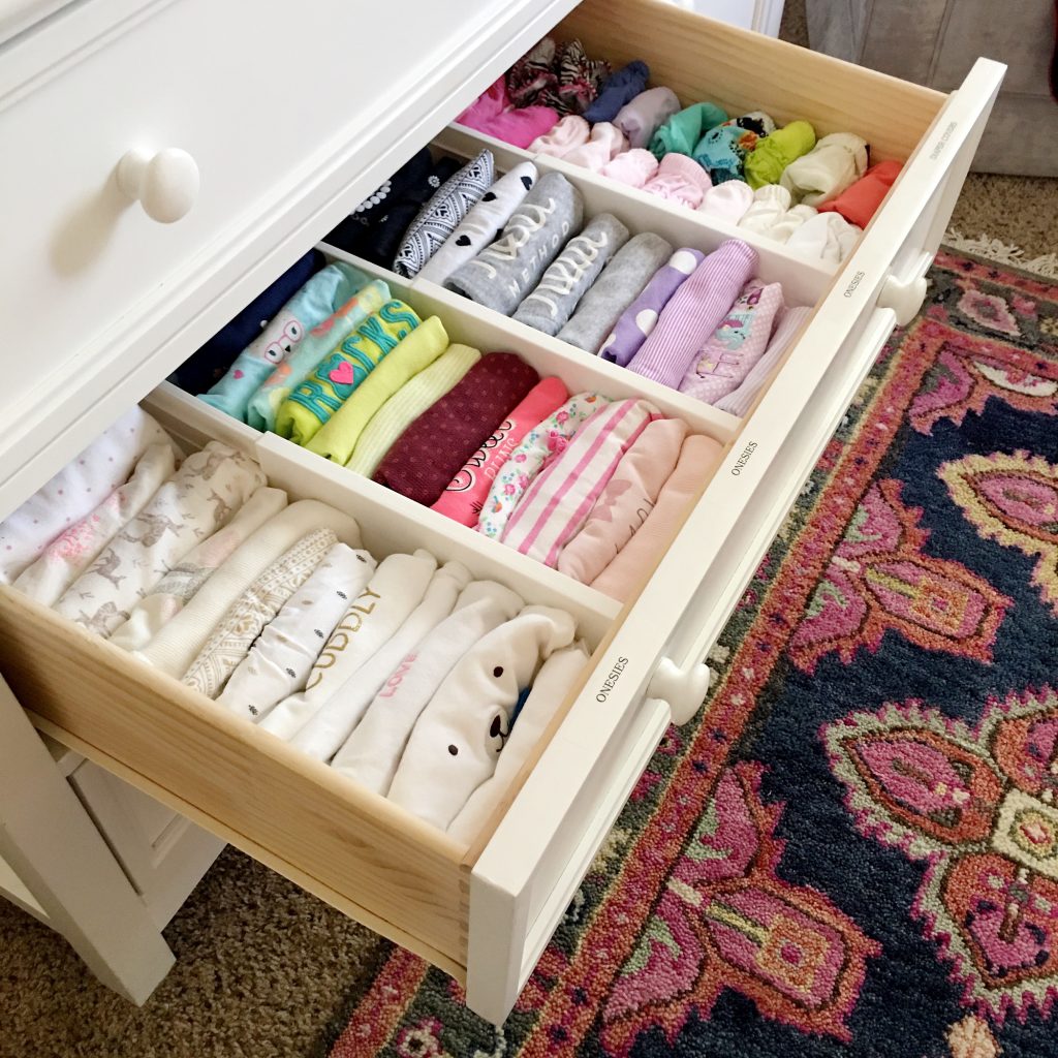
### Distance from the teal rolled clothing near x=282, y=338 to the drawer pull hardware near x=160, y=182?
About 313 mm.

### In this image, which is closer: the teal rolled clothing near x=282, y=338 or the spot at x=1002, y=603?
The teal rolled clothing near x=282, y=338.

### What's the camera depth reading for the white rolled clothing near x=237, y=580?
About 1054 mm.

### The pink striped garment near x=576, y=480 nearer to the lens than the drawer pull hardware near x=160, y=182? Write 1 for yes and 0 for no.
0

